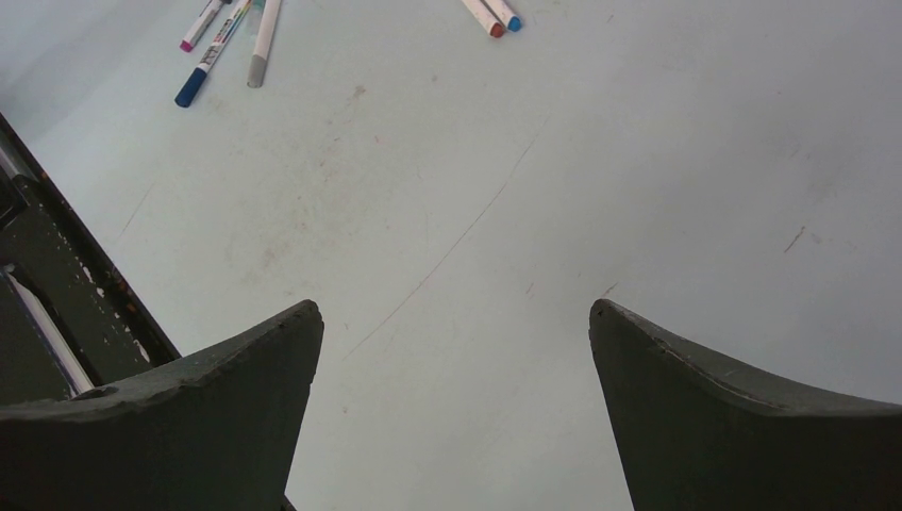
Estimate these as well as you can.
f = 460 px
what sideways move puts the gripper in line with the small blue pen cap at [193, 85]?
255 mm left, roughly.
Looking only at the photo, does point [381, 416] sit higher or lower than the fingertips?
In the photo, point [381, 416] appears lower than the fingertips.
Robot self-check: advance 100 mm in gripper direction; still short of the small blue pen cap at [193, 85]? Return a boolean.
True
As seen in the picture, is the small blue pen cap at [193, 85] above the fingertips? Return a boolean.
True.
